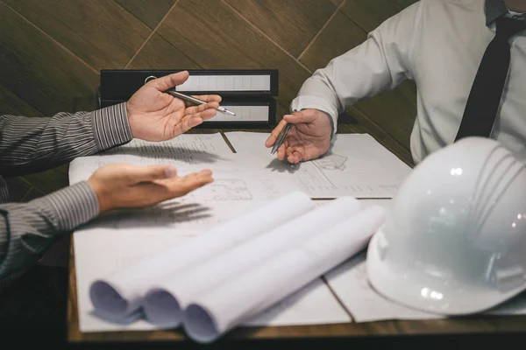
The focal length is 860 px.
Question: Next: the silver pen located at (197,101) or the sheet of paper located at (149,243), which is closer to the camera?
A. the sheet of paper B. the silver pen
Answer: A

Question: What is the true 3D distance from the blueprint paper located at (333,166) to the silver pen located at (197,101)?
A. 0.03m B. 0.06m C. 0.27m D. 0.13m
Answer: C

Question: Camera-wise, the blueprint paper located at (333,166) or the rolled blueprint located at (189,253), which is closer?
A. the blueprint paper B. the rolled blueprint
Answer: B

